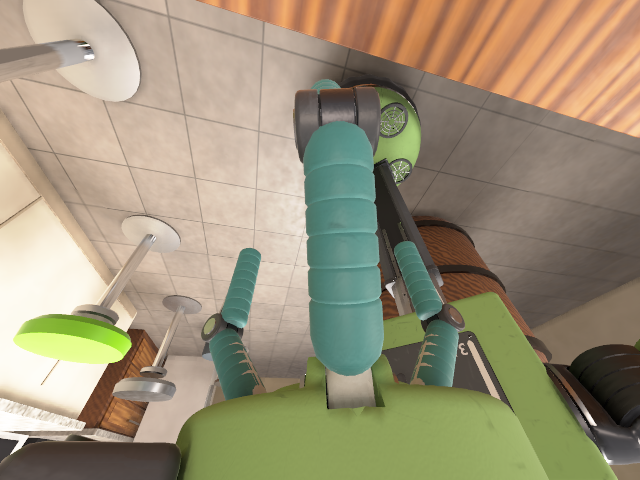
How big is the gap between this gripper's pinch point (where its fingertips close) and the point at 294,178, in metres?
1.34

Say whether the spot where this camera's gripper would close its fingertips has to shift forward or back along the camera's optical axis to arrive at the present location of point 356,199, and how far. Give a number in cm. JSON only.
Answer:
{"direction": "back", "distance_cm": 9.1}

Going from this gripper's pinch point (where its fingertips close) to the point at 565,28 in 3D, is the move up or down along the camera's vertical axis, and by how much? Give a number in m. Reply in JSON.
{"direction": "up", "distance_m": 0.313}

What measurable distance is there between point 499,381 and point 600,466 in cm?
9.5

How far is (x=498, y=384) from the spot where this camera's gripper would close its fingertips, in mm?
355

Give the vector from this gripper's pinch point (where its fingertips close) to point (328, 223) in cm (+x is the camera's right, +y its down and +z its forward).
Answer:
(-0.2, 1.1, -9.1)

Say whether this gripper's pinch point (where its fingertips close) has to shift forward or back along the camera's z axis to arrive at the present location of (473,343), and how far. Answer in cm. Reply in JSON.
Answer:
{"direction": "forward", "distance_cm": 21.3}

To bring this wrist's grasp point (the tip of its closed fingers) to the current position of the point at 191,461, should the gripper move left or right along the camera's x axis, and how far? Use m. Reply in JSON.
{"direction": "left", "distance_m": 0.025}

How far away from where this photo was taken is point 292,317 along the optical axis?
8.906 ft

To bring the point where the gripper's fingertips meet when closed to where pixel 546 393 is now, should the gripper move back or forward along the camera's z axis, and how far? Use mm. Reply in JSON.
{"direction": "forward", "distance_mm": 148}

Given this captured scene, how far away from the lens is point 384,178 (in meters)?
1.00

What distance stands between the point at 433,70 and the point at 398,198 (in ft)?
1.75

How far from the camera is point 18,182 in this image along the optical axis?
1221 mm

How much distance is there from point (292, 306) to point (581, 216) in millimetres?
2557

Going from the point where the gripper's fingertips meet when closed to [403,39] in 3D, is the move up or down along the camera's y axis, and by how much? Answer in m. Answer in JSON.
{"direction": "up", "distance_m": 0.299}

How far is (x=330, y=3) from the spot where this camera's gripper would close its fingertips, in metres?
0.38

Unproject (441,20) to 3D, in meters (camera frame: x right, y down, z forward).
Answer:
(0.182, -0.329, 0.344)

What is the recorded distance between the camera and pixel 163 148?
125.3 cm

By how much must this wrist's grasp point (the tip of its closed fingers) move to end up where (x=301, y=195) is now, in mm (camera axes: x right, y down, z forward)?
(-125, -277, 1366)

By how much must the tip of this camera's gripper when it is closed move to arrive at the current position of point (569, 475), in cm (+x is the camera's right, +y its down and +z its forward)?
(25.4, 25.8, 10.7)
